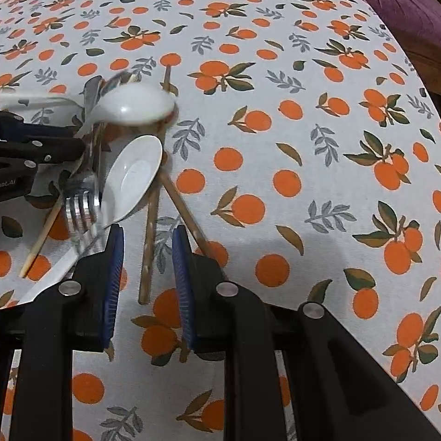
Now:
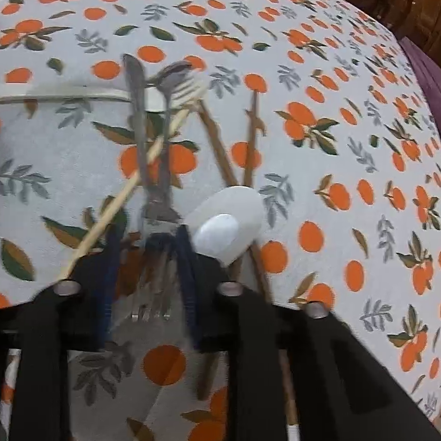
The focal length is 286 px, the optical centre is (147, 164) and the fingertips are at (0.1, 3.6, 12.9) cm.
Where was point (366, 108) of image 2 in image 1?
[291, 41]
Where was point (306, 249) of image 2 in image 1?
[223, 169]
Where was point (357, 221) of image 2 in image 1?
[282, 136]
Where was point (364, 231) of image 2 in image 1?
[292, 143]
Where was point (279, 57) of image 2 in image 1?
[195, 31]
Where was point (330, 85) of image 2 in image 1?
[247, 35]
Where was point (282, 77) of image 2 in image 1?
[195, 47]
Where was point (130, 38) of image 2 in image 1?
[72, 63]
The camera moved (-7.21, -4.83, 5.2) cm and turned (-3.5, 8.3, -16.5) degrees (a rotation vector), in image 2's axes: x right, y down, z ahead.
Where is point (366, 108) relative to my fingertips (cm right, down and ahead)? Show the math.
Match in image 1: (291, 41)
Lens distortion: too large to triangulate
Depth by eye ≈ 22.4 cm
Right of the camera ≈ 22.4 cm
Down from the camera ≈ -5.7 cm
From the fingertips = (right, down, depth) − fingertips = (22.4, -5.7, 22.4) − (0.1, 3.6, 12.9) = (22.3, -9.3, 9.5) cm
Is that point where the fingertips would close? no
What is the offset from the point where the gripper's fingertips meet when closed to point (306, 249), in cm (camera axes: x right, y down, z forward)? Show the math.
Match in image 1: (223, 169)
Lens distortion: too large to triangulate
Depth by eye ≈ 14.7 cm
Right of the camera ≈ 9.5 cm
Down from the camera ≈ 5.1 cm
From the fingertips = (right, down, depth) − fingertips = (9.5, 5.1, 14.7) − (0.1, 3.6, 12.9) = (9.4, 1.5, 1.8) cm
Is that point where the fingertips would close? no
